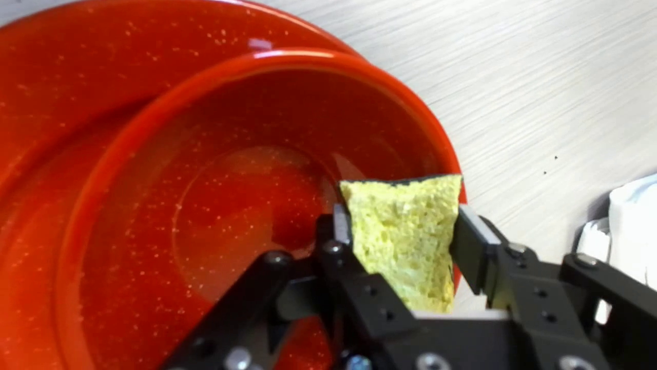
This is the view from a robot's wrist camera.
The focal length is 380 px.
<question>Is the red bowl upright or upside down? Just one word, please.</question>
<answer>Upright</answer>
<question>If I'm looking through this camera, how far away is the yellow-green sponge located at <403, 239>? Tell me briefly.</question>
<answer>It's about 155 millimetres away.</answer>
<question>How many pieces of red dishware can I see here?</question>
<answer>Two pieces</answer>
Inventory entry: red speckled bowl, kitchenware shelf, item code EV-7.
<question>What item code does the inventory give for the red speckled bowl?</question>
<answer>The red speckled bowl's item code is EV-7.</answer>
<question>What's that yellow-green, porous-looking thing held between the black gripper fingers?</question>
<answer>A sponge</answer>
